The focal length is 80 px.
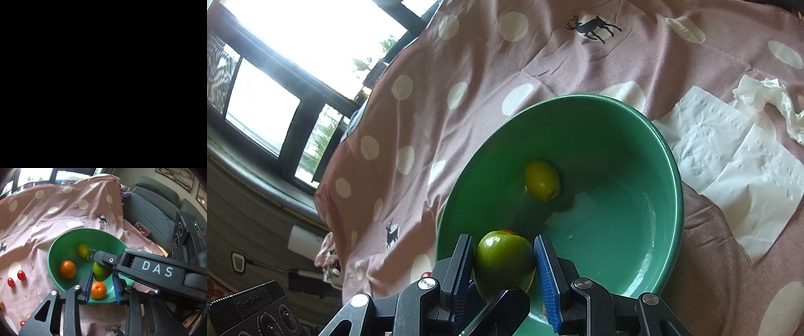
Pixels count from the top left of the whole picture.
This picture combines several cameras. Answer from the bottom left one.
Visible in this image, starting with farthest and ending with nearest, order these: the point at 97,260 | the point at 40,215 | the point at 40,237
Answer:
1. the point at 40,215
2. the point at 40,237
3. the point at 97,260

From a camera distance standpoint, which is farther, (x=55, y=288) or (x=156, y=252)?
(x=156, y=252)

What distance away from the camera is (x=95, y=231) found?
23.6cm

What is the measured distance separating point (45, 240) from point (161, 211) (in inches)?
33.52

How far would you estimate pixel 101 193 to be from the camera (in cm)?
42.9

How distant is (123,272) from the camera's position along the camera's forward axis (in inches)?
2.64

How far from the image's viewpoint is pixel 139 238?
0.527m

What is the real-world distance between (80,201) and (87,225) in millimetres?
199

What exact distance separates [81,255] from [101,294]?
0.421 ft

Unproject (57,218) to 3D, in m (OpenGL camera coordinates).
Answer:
(-0.242, 0.179, -0.337)

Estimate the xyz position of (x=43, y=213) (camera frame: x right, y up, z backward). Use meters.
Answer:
(-0.328, 0.212, -0.301)

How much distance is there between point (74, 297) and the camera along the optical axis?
0.197 ft

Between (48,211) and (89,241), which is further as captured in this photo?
(48,211)

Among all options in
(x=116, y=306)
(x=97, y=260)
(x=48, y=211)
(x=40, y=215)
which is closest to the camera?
(x=97, y=260)

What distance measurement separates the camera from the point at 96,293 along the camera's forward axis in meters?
0.152

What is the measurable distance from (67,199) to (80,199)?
0.284 feet

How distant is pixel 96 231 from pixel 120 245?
84 mm

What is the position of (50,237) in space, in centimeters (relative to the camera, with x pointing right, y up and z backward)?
(-18.0, 5.1, -22.1)

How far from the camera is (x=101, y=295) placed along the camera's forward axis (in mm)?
155

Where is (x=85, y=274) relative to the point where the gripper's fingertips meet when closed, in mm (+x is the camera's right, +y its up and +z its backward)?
(-50, -27, -78)

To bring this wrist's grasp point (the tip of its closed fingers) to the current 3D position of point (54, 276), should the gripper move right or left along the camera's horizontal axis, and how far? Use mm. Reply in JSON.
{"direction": "left", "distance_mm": 90}

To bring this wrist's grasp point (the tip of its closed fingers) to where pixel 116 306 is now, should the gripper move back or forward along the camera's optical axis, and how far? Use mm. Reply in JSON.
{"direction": "forward", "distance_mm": 39}

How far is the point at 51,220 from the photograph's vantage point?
31.2 cm

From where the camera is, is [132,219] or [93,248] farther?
[132,219]

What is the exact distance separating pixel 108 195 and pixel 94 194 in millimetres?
96

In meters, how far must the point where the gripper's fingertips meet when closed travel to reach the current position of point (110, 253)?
0.135

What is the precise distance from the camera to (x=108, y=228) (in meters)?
0.446
